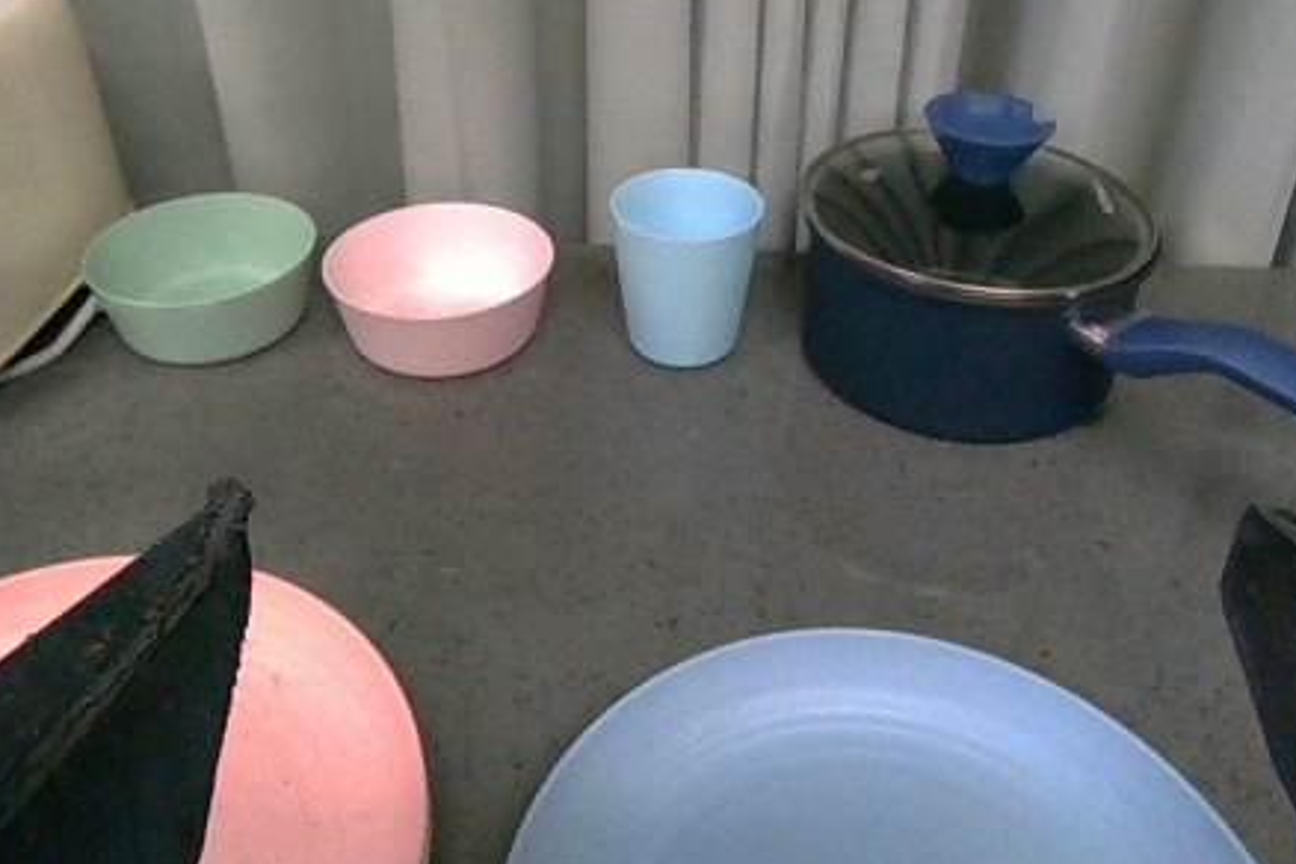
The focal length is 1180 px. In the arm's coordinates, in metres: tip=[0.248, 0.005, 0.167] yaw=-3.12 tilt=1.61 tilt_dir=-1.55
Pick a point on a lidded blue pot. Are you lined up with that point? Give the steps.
Lidded blue pot: pixel (972, 306)
Going straight down, the gripper lands: below the picture
Offset right in the picture ≈ 0.134 m
Offset up in the picture ≈ 0.369 m
Picture right, in the arm's axes = (cos(yaw), sin(yaw)) = (cos(-3.12), sin(-3.12)) = (-1.000, -0.022)
Picture up, in the arm's axes = (-sin(yaw), cos(yaw)) = (0.022, -1.000)
Move = offset right · picture right + offset up · picture up = 0.134 · (-1.000, -0.022) + 0.369 · (0.022, -1.000) = (-0.126, -0.372) m
New position = tip + move = (0.248, 0.005) + (-0.126, -0.372) = (0.122, -0.367) m
Distance to move = √((-0.126)² + (-0.372)²) = 0.393 m
Lined up (within 0.02 m)? 0.393 ≥ 0.02, so no
